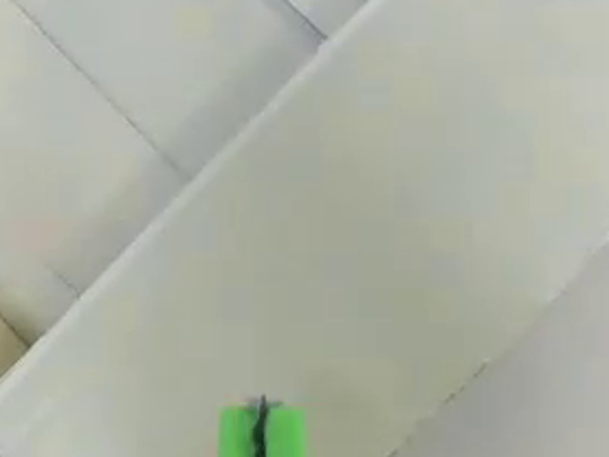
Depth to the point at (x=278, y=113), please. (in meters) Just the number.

0.282

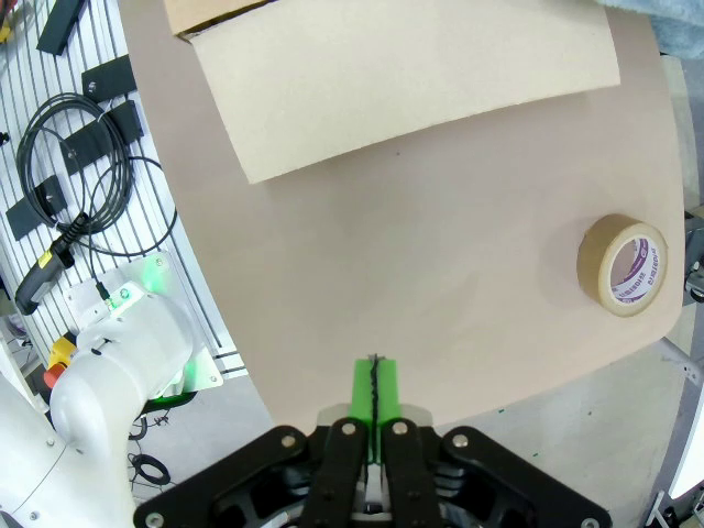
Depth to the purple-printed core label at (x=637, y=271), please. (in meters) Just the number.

0.393

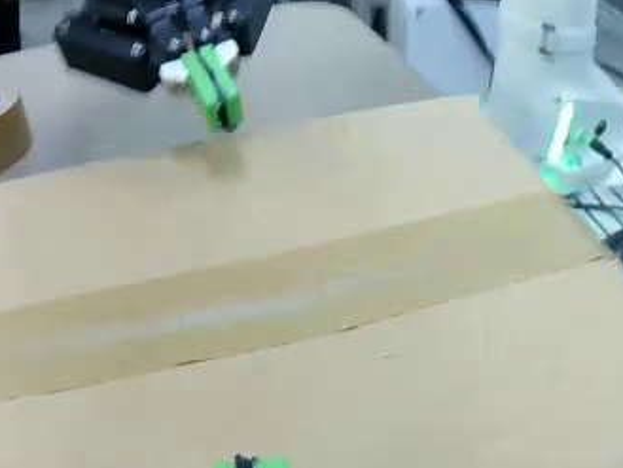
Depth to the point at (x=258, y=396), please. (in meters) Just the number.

0.230

